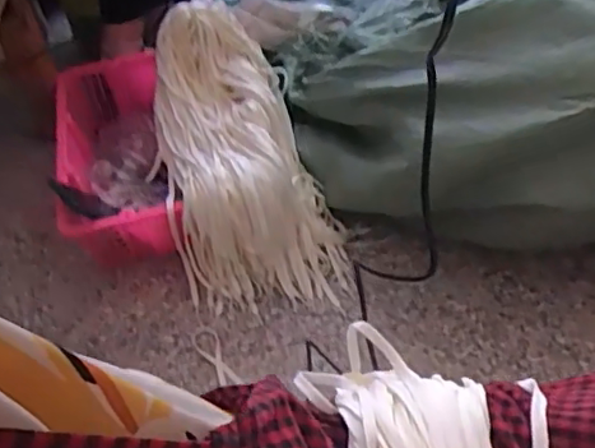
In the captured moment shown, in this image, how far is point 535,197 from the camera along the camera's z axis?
802 mm

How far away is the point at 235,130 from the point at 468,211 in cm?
34.7

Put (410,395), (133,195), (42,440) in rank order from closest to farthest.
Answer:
1. (42,440)
2. (410,395)
3. (133,195)

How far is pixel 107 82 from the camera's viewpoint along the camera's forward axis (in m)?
1.15

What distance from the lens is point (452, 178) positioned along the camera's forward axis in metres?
0.83

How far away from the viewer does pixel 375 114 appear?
0.89 metres

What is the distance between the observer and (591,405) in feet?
1.35

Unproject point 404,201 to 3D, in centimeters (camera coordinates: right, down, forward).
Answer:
(12.8, -2.7, 85.4)

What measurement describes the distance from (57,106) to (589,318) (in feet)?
2.61

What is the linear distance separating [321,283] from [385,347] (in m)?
0.48

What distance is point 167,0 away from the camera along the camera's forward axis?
1.18 metres

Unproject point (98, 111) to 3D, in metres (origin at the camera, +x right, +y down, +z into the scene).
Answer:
(-0.320, -0.180, 1.158)

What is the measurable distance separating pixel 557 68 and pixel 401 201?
0.23 metres

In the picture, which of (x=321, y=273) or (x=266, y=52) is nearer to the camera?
(x=321, y=273)

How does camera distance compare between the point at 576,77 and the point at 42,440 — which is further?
the point at 576,77

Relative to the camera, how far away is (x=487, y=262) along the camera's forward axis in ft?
3.18

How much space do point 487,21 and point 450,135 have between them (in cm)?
13.0

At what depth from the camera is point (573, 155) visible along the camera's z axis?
74.9 centimetres

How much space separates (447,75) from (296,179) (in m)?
0.28

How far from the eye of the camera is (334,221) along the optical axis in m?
1.02

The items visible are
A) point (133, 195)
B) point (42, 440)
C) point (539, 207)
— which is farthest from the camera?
point (133, 195)

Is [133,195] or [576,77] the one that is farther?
[133,195]

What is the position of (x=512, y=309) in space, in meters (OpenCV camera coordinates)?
(0.278, 0.110, 0.923)
